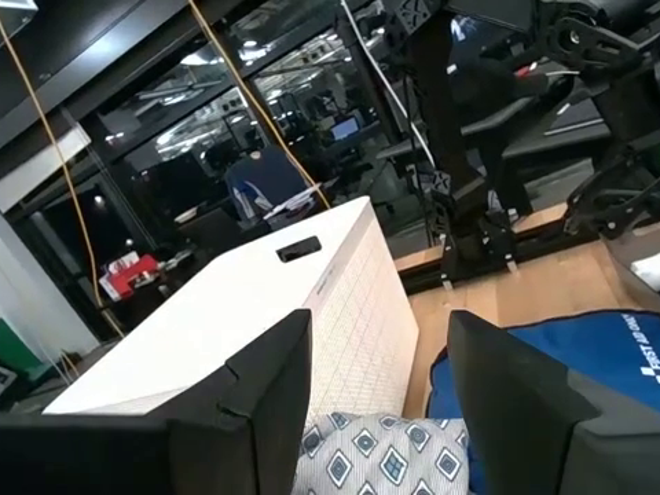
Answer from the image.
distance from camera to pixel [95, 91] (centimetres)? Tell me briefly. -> Along the camera's viewing axis, pixel [95, 91] is 308.4 cm out.
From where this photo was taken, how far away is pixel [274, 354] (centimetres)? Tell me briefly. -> The estimated depth of pixel [274, 354] from the camera is 7.9 cm.
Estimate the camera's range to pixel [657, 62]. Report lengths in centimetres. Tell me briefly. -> Along the camera's viewing axis, pixel [657, 62] is 32.0 cm out.
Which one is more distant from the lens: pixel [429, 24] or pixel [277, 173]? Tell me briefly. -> Between pixel [429, 24] and pixel [277, 173], the greater distance from the camera belongs to pixel [277, 173].
